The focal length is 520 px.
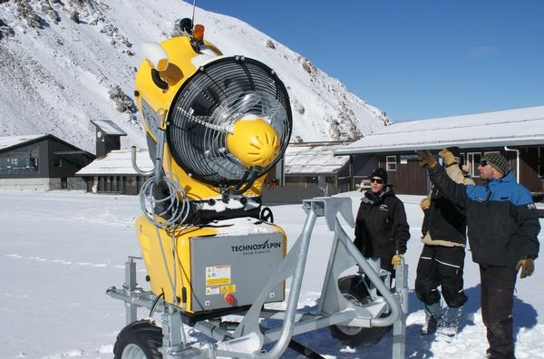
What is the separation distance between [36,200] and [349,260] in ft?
100

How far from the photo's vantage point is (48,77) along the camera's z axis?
70.9 m

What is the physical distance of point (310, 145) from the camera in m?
33.6

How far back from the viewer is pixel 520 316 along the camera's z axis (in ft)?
20.4

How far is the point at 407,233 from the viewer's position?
555 cm

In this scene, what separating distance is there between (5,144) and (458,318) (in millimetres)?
48426

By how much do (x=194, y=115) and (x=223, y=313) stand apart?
1.45 m

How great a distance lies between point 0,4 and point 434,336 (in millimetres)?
89233

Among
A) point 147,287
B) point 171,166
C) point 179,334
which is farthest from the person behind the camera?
point 147,287

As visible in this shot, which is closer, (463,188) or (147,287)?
(463,188)

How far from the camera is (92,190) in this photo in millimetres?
41875

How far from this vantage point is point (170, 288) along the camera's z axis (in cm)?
370

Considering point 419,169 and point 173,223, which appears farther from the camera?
point 419,169

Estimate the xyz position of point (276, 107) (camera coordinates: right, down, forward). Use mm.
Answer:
(32, -568, 4105)

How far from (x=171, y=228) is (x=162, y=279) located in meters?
0.41

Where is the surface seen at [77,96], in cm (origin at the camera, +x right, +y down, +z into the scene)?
(-2657, -1134, 7112)

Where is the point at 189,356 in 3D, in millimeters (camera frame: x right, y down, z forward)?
(-494, 1067, 3133)

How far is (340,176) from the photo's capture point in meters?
28.6

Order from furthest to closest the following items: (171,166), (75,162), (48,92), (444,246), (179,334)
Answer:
(48,92), (75,162), (444,246), (171,166), (179,334)

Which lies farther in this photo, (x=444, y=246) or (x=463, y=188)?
(x=444, y=246)

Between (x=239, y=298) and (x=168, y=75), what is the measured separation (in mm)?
1712

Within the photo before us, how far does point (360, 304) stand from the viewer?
414 centimetres

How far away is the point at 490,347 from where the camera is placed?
15.0ft
